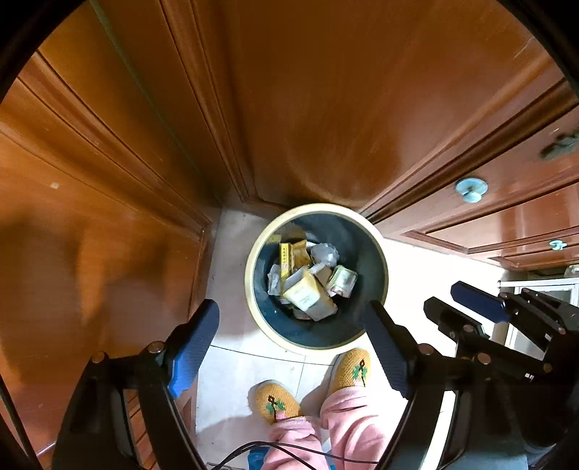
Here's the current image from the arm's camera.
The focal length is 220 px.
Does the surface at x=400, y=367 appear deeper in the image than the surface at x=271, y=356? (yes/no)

no

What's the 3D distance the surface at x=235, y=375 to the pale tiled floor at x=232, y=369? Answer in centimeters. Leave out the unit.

2

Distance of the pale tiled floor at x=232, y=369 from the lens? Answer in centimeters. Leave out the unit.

46

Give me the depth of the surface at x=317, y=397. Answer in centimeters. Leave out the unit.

46

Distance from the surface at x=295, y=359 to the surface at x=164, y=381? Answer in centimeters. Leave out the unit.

48

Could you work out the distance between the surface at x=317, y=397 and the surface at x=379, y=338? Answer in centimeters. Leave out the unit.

51

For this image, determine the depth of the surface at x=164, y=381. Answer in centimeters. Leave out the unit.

6

